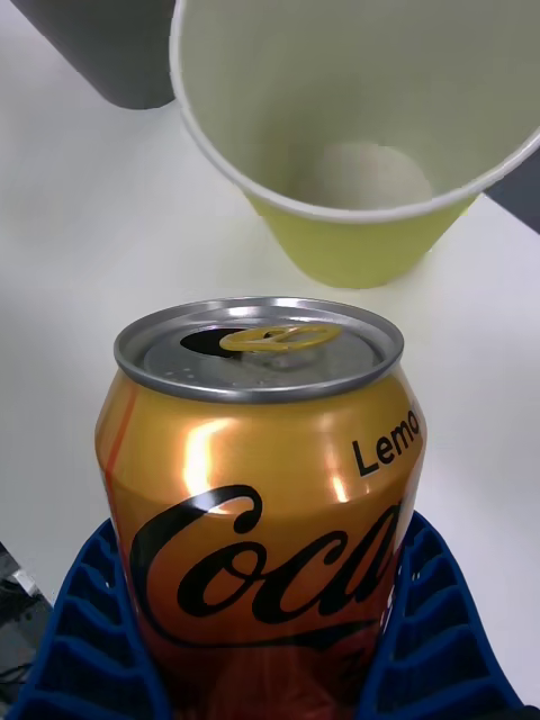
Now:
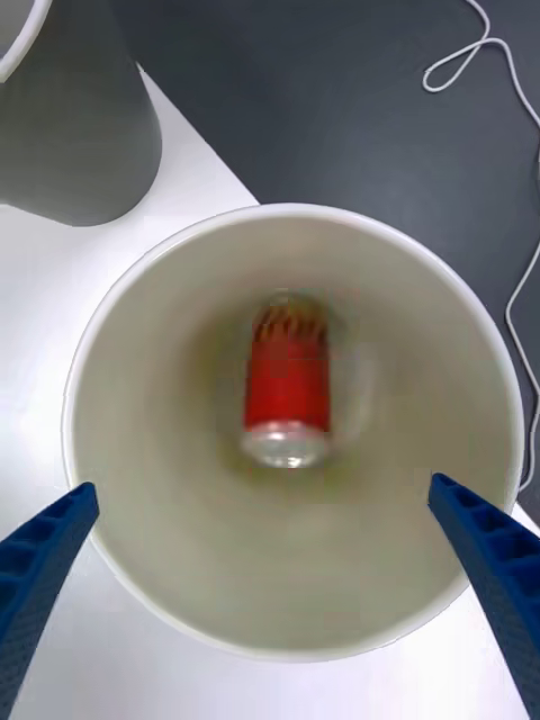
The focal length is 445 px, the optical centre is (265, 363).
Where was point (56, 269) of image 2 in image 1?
[131, 157]
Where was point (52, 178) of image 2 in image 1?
[134, 14]
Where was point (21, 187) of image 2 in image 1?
[110, 20]
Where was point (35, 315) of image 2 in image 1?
[114, 199]
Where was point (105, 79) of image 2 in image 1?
out of view
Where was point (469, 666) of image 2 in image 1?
out of view
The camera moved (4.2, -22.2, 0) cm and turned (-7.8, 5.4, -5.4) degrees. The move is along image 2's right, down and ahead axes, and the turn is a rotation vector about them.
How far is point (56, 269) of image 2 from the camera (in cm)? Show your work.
Same point in image 1: (131, 157)
Lens distortion: small
Corrected for the turn = (131, 157) rotated by (7.8, -5.4, 5.4) degrees = (96, 54)
Shift in y = 54 - 269 = -215 px
Pixels from centre = 54 - 363 = -309 px
Depth = (focal length * move down - pixels from centre * move ahead) / shift = (445 * (-22.2) - (-309) * 0) / (-215) = (-9879 - 0) / (-215) = -9879 / (-215) = 45.9 cm
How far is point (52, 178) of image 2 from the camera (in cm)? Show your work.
Same point in image 1: (134, 14)
Lens distortion: too large to triangulate
Estimated depth ≈ 31.8 cm
